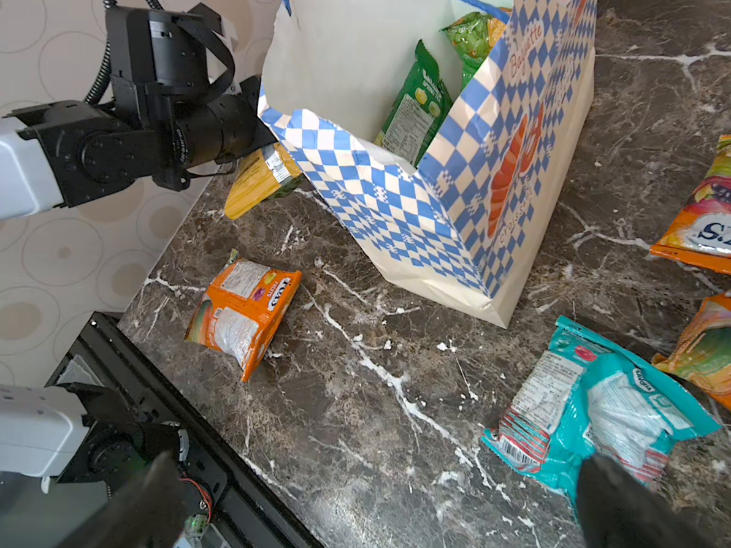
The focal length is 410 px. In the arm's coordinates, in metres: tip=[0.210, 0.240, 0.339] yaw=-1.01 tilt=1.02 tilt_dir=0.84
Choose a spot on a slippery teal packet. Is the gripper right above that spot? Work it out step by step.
Slippery teal packet: at (602, 409)
Spot straight below the gripper: (530, 486)
Offset right in the image ≈ 0.067 m
Offset up in the image ≈ 0.051 m
Image right, in the arm's axes = (cos(yaw), sin(yaw)) = (cos(-1.01), sin(-1.01)) = (0.532, -0.847)
Image up, in the arm's axes = (-sin(yaw), cos(yaw)) = (0.847, 0.532)
Move = offset right · image right + offset up · image up = 0.067 · (0.532, -0.847) + 0.051 · (0.847, 0.532) = (0.079, -0.030) m
Goal = tip + move = (0.210, 0.240) + (0.079, -0.030) = (0.289, 0.210) m
Distance to move = √(0.079² + (-0.030)²) = 0.085 m
Lined up (within 0.02 m)? 0.085 ≥ 0.02, so no
